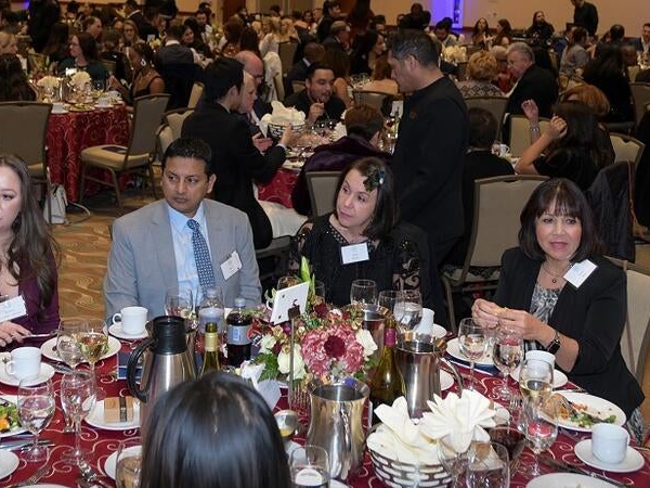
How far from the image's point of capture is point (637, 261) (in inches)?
290

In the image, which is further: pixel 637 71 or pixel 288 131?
pixel 637 71

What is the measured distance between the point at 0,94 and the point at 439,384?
6129 millimetres

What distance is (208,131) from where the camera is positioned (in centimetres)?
543

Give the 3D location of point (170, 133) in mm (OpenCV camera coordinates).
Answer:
(-968, -690, 6978)

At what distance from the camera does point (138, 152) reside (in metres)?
8.02

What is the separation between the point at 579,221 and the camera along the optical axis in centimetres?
352

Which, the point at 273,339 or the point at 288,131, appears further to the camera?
the point at 288,131

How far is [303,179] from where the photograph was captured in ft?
18.1

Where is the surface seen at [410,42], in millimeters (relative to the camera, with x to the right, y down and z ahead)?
(385, -912, 5102)

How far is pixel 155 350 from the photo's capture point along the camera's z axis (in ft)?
8.19

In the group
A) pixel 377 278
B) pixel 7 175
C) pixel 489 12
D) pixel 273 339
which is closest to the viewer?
pixel 273 339

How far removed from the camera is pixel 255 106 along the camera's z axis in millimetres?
7849

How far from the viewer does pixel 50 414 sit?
2.42 metres

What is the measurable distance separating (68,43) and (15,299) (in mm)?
8798

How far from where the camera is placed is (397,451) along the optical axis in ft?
7.63

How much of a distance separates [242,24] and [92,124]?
160 inches

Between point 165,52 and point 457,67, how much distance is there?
3.73 m

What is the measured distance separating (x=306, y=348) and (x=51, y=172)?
6.03m

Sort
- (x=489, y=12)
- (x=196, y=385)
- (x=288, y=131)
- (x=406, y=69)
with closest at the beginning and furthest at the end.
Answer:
(x=196, y=385)
(x=406, y=69)
(x=288, y=131)
(x=489, y=12)

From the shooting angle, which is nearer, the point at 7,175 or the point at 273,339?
the point at 273,339

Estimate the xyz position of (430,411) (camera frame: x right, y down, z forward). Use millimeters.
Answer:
(249, 396, 2661)

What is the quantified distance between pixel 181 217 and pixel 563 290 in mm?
1321
